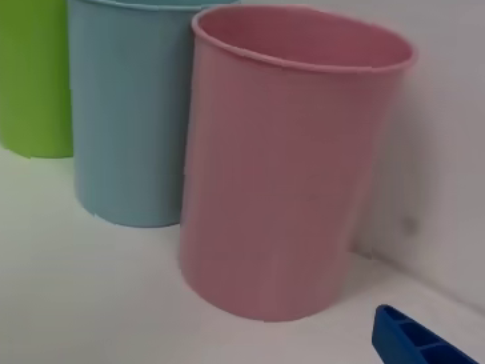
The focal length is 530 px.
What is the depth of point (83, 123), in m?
0.506
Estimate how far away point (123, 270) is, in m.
0.478
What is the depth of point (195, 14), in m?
0.430
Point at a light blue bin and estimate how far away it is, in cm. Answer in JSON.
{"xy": [129, 55], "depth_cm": 44.2}
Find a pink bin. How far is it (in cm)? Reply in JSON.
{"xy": [283, 131], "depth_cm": 34.8}
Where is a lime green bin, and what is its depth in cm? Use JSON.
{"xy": [23, 4], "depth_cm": 54.5}
